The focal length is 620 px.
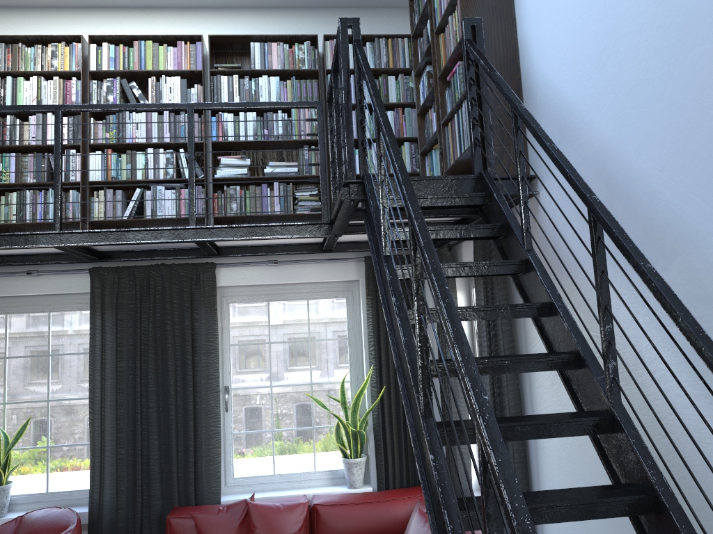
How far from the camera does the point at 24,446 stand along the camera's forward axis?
4662 mm

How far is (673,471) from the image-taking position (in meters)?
2.01

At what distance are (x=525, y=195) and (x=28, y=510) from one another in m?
4.36

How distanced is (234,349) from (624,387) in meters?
3.30

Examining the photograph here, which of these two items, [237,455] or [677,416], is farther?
[237,455]

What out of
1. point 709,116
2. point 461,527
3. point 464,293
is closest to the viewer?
point 461,527

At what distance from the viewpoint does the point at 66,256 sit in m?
4.70

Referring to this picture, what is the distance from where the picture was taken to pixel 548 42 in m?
2.83

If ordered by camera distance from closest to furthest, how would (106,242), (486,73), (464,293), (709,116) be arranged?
(709,116) < (486,73) < (106,242) < (464,293)

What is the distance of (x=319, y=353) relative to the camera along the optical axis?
4.98 m

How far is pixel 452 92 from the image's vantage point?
11.6ft

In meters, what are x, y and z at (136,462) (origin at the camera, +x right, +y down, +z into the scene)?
(-1.59, 1.60, 4.47)

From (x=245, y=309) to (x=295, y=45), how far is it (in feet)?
7.04

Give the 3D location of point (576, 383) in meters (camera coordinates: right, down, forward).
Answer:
(0.73, 0.47, 2.05)

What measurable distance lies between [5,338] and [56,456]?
0.98 m

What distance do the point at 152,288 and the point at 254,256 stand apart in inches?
31.6

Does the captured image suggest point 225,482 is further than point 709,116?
Yes

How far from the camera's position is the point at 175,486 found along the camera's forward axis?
14.7 feet

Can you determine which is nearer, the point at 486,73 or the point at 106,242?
the point at 486,73

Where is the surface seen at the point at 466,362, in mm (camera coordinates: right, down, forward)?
(235, 258, 1323)

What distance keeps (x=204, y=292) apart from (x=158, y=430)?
3.48 ft

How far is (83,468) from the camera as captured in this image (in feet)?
15.4

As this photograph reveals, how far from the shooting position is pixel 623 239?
1.72m
